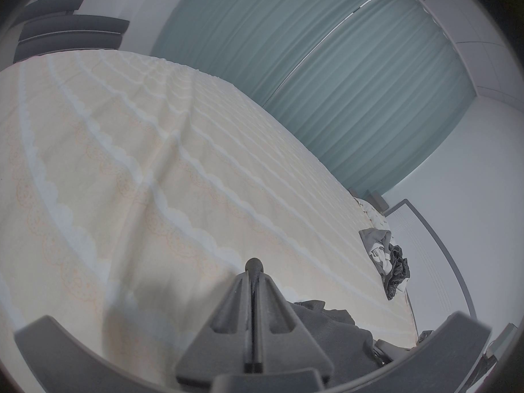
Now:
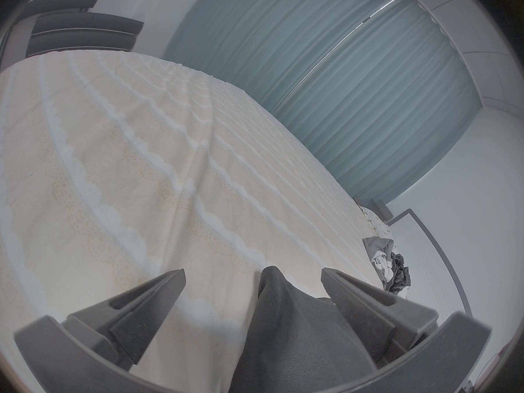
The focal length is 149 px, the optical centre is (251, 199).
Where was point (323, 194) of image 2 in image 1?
[315, 185]
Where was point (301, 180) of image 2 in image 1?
[291, 171]
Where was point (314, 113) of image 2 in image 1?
[305, 104]
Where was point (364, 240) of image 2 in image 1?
[360, 232]
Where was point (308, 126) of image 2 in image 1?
[301, 118]
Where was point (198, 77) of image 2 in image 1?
[181, 71]
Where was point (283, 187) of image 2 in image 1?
[269, 179]
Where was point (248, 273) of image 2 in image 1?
[218, 277]
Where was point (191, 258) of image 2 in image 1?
[145, 261]
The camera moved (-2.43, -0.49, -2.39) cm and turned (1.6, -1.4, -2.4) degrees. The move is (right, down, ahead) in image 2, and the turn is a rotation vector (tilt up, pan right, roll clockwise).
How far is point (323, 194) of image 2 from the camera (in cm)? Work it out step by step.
Match in image 1: (315, 185)
Lens distortion: small
Corrected for the turn = (315, 185) rotated by (-1.6, 1.4, 2.4) degrees = (320, 192)
Shift in x = 320 - 323 = -3 px, too small to triangulate
Estimated depth ≈ 52.1 cm
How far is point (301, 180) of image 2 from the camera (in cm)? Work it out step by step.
Match in image 1: (291, 171)
Lens distortion: small
Corrected for the turn = (291, 171) rotated by (-1.6, 1.4, 2.4) degrees = (296, 177)
Shift in x = 296 - 301 = -5 px, too small to triangulate
Estimated depth ≈ 42.9 cm
